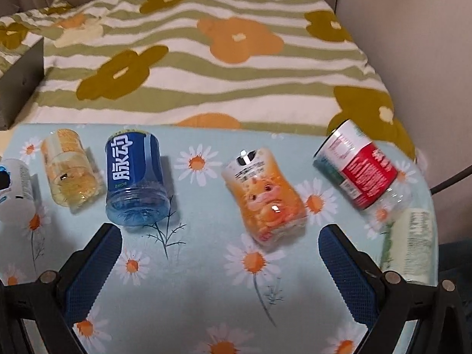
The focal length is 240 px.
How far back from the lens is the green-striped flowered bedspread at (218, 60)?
Roughly 65.7 centimetres.

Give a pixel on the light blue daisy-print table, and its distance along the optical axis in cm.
(202, 286), 21.4 centimetres

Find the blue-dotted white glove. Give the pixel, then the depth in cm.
Not in the image.

